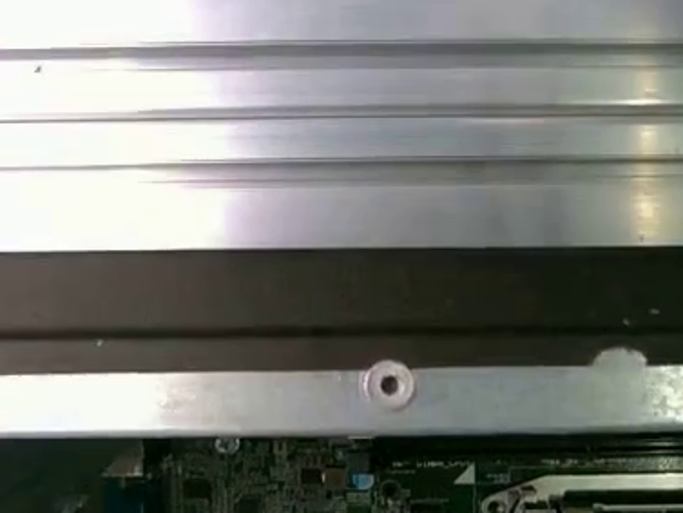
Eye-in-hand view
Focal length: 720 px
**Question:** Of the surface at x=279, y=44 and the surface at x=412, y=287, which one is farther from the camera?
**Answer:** the surface at x=279, y=44

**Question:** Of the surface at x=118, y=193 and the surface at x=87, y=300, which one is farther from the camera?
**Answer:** the surface at x=118, y=193

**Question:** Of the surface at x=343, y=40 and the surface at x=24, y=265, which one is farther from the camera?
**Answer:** the surface at x=343, y=40

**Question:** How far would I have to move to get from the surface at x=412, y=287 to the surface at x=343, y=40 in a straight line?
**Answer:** 19.0cm

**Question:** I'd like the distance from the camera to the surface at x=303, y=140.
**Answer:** 25.3cm

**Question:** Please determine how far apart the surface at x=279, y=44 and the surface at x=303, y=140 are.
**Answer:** 3.3cm

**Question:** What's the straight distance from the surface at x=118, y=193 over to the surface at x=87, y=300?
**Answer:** 19.4cm

